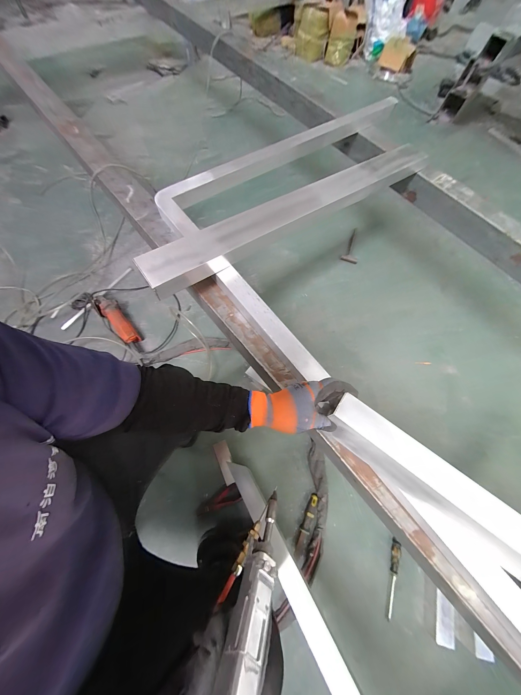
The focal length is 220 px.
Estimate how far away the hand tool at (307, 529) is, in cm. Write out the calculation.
Opposite edges: (317, 495), (295, 557)
Real size parallel to the image plane ≈ 22.2 cm
Apparent size = √((317 - 295)² + (557 - 495)²) = 66 px
Depth = focal length × real size / apparent size = 220 × 22.2 / 66 = 74.0 cm
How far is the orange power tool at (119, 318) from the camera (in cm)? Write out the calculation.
Opposite edges: (98, 295), (134, 343)
Real size parallel to the image plane ≈ 26.0 cm
Apparent size = √((134 - 98)² + (343 - 295)²) = 60 px
Depth = focal length × real size / apparent size = 220 × 26.0 / 60 = 95.3 cm
